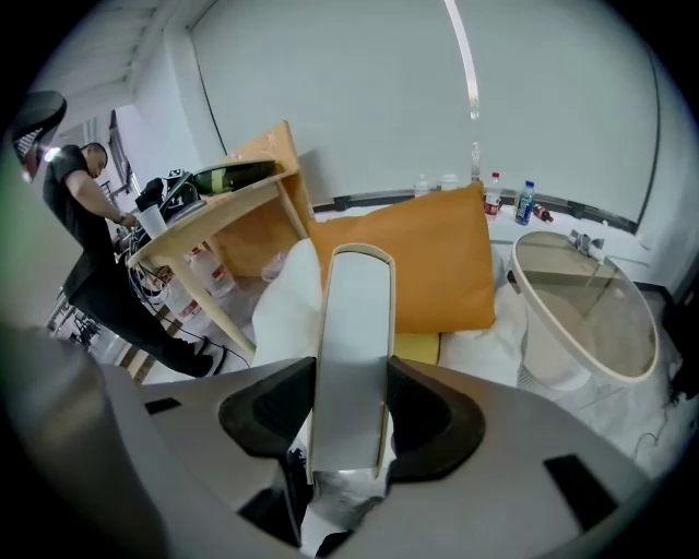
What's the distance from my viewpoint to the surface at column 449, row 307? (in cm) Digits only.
36.5

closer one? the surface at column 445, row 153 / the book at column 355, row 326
book at column 355, row 326

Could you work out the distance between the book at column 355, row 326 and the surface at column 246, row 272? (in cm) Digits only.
175.4

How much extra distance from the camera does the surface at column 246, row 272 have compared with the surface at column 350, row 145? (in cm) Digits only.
69.0

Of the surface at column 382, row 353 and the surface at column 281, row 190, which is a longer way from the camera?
surface at column 281, row 190

